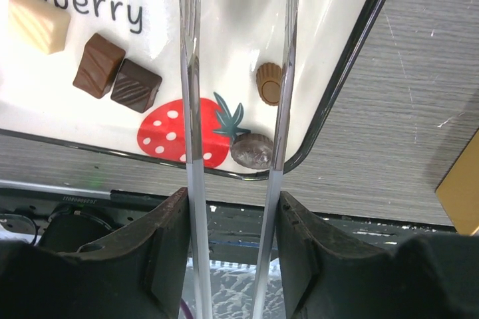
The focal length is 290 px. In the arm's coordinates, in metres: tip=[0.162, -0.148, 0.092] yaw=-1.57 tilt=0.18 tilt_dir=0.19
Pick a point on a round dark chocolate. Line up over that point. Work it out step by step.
Round dark chocolate: pixel (251, 147)
Going straight down, the gripper lands at: (236, 115)
Error right in the picture ≈ 0.011 m
Error up in the picture ≈ -0.017 m
Picture right, in the arm's axes = (cos(yaw), sin(yaw)) = (cos(-1.57), sin(-1.57)) = (0.001, -1.000)
Picture up, in the arm's axes = (-sin(yaw), cos(yaw)) = (1.000, 0.001)
Move = error right × picture right + error up × picture up = 0.011 × (0.001, -1.000) + (-0.017) × (1.000, 0.001) = (-0.017, -0.011) m
Goal = tip + move = (0.162, -0.148) + (-0.017, -0.011) = (0.145, -0.159) m
Distance to move = √((-0.017)² + (-0.011)²) = 0.02025 m
Lined up before the move (within 0.02 m)? 0.02025 ≥ 0.02, so no
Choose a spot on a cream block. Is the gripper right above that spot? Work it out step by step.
Cream block: pixel (40, 21)
Going straight down, the gripper lands at: (236, 115)
Error right in the picture ≈ -0.110 m
Error up in the picture ≈ 0.068 m
Picture right, in the arm's axes = (cos(yaw), sin(yaw)) = (cos(-1.57), sin(-1.57)) = (0.001, -1.000)
Picture up, in the arm's axes = (-sin(yaw), cos(yaw)) = (1.000, 0.001)
Move = error right × picture right + error up × picture up = -0.110 × (0.001, -1.000) + 0.068 × (1.000, 0.001) = (0.068, 0.110) m
Goal = tip + move = (0.162, -0.148) + (0.068, 0.110) = (0.230, -0.038) m
Distance to move = √(0.068² + 0.110²) = 0.129 m
Lined up (within 0.02 m)? 0.129 ≥ 0.02, so no
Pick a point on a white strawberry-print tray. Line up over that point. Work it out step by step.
White strawberry-print tray: pixel (32, 104)
Going straight down, the gripper lands at: (236, 115)
Error right in the picture ≈ -0.154 m
Error up in the picture ≈ 0.005 m
Picture right, in the arm's axes = (cos(yaw), sin(yaw)) = (cos(-1.57), sin(-1.57)) = (0.001, -1.000)
Picture up, in the arm's axes = (-sin(yaw), cos(yaw)) = (1.000, 0.001)
Move = error right × picture right + error up × picture up = -0.154 × (0.001, -1.000) + 0.005 × (1.000, 0.001) = (0.005, 0.154) m
Goal = tip + move = (0.162, -0.148) + (0.005, 0.154) = (0.167, 0.006) m
Distance to move = √(0.005² + 0.154²) = 0.154 m
Lined up before the move (within 0.02 m)? 0.154 ≥ 0.02, so no
